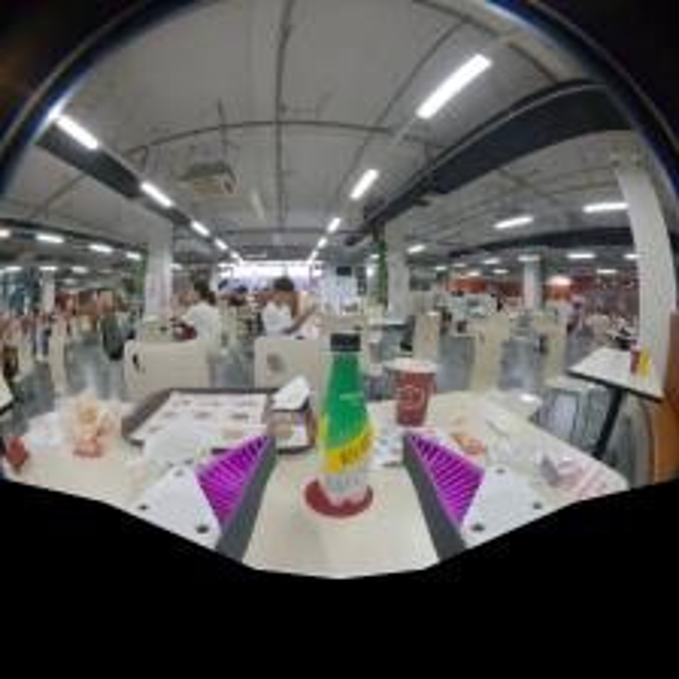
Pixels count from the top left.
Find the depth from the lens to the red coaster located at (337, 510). 0.26 m
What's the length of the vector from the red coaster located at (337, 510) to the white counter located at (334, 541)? 0.05 m
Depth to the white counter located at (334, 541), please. 0.21 m
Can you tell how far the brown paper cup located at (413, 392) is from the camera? 0.47 m
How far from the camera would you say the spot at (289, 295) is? 2.40 m
